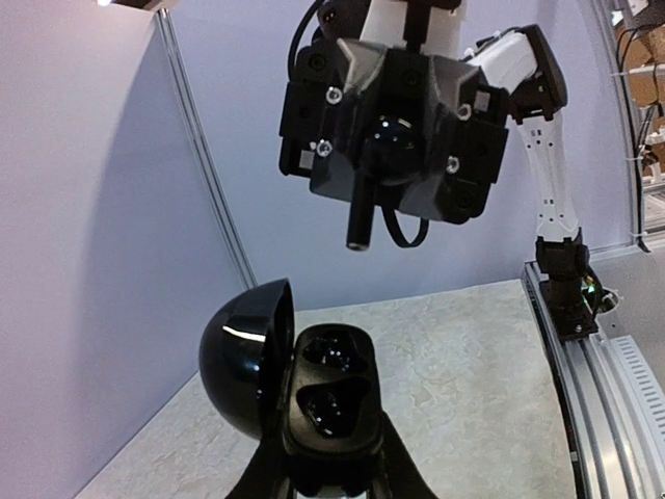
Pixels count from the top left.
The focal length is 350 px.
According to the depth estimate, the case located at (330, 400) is 7 centimetres from the camera.
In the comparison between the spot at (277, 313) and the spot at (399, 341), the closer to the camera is the spot at (277, 313).
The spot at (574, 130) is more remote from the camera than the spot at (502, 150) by 46 centimetres.
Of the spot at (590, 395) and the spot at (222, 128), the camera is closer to the spot at (590, 395).
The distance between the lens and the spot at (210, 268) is 89 centimetres.
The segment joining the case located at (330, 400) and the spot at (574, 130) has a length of 79 centimetres.
